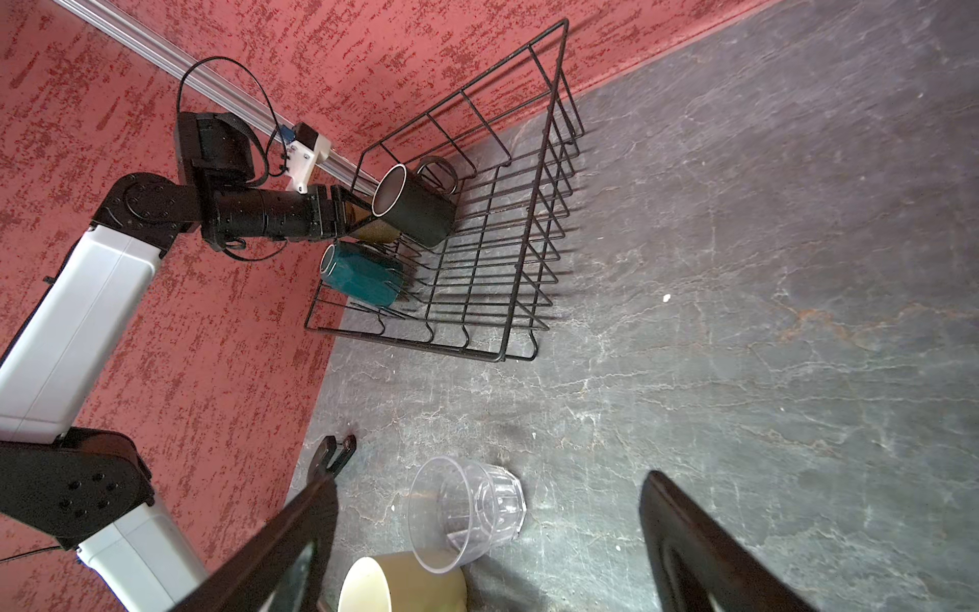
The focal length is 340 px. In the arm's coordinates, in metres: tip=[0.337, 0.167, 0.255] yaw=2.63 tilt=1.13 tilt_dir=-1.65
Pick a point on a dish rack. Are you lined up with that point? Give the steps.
Dish rack: at (470, 309)
Where the gripper would land if lowered straight down: (704, 501)
Gap right in the image ≈ -0.234 m
Gap up in the image ≈ 0.222 m
Image right, in the arm's axes = (cos(yaw), sin(yaw)) = (cos(2.63), sin(2.63)) = (-0.872, 0.490)
Image up, in the arm's axes = (-sin(yaw), cos(yaw)) = (-0.490, -0.872)
Move = gap right × image right + gap up × image up = -0.234 × (-0.872, 0.490) + 0.222 × (-0.490, -0.872) = (0.095, -0.308) m
Goal = tip + move = (0.337, 0.167) + (0.095, -0.308) = (0.432, -0.141) m
Length of the move = √(0.095² + (-0.308)²) = 0.322 m
Lined up (within 0.02 m)? 0.322 ≥ 0.02, so no
